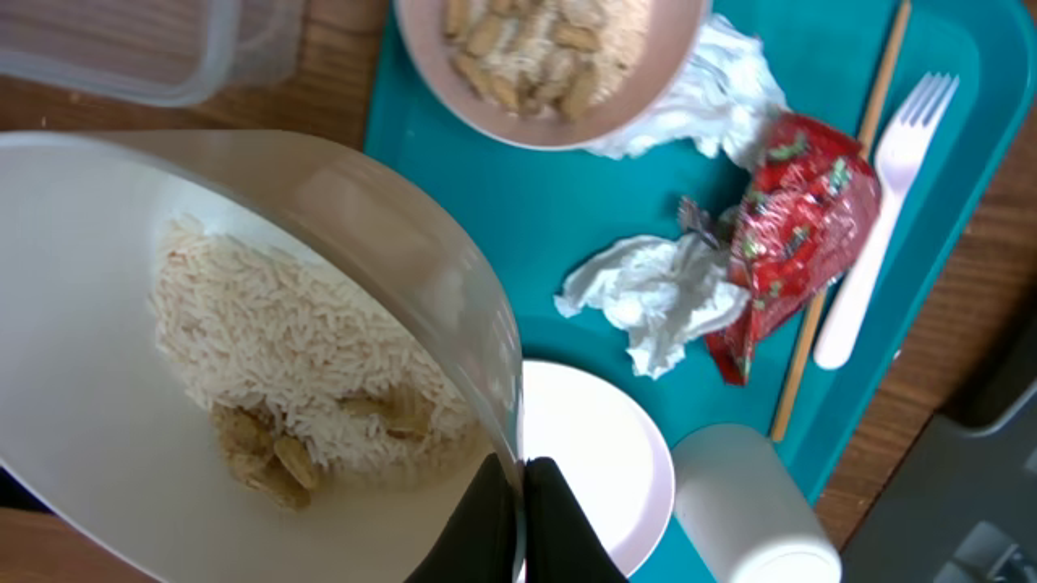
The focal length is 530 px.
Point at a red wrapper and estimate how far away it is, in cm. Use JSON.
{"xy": [807, 211], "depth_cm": 22.5}
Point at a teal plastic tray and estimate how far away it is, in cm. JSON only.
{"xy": [541, 204], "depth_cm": 27.1}
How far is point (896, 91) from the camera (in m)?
0.258
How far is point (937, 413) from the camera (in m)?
0.328
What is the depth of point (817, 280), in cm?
24.1
